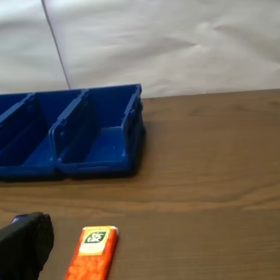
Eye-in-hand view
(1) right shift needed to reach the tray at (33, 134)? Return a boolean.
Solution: False
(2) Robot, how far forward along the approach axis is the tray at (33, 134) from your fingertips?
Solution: 330 mm.
